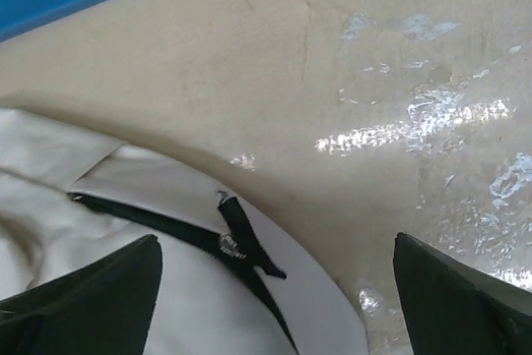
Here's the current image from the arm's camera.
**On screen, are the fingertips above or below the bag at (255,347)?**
Above

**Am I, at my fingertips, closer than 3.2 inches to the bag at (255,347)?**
Yes

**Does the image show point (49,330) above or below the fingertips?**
Below

